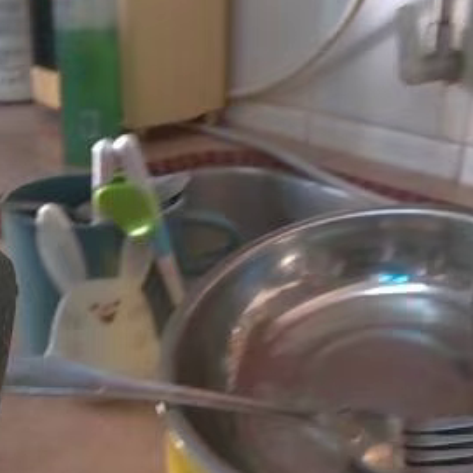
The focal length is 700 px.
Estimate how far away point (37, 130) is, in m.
0.86
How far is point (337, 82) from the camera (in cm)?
76.9
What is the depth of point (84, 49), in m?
0.67
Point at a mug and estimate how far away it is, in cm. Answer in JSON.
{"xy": [102, 245], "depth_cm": 29.4}
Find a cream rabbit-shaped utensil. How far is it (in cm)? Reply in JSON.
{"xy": [102, 329], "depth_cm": 30.9}
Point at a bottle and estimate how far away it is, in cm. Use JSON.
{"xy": [86, 28], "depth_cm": 66.8}
